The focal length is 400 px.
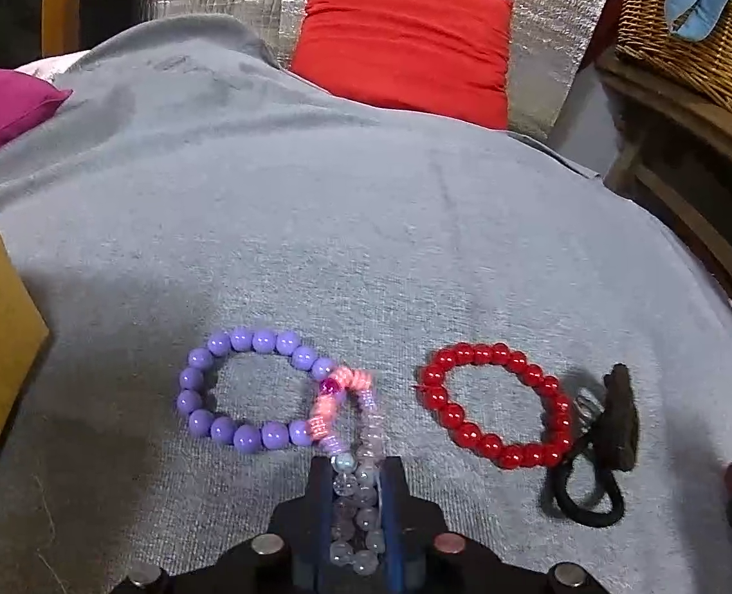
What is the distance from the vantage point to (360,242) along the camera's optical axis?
21.5cm

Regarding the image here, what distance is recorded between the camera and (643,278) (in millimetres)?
293

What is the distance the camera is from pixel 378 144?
351 mm

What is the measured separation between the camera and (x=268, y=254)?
193mm

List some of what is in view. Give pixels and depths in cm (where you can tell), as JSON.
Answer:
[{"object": "wicker basket", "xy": [718, 49]}, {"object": "red bead bracelet", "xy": [496, 406]}, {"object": "pale clear-and-pink beaded bracelet", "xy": [352, 435]}, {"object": "dark disc charm", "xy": [603, 441], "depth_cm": 13.1}, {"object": "grey cloth", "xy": [352, 216], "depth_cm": 23.5}, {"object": "purple bead bracelet", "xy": [249, 388]}]

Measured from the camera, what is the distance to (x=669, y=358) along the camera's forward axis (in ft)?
0.700

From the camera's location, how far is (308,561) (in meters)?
0.067

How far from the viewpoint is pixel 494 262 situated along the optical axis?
23.0cm

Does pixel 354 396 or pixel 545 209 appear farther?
pixel 545 209

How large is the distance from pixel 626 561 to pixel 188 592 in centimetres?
15.5

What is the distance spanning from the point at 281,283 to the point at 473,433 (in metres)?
0.106

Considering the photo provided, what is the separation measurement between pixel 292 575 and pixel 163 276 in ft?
0.491

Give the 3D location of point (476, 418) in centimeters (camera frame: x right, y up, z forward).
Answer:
(4.3, -4.6, 14.3)

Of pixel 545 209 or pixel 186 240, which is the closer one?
pixel 186 240

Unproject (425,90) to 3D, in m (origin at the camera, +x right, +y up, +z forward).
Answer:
(0.102, 0.357, 0.604)

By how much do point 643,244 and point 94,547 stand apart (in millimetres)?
506

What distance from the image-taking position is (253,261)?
0.614ft

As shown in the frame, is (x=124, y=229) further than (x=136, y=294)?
Yes
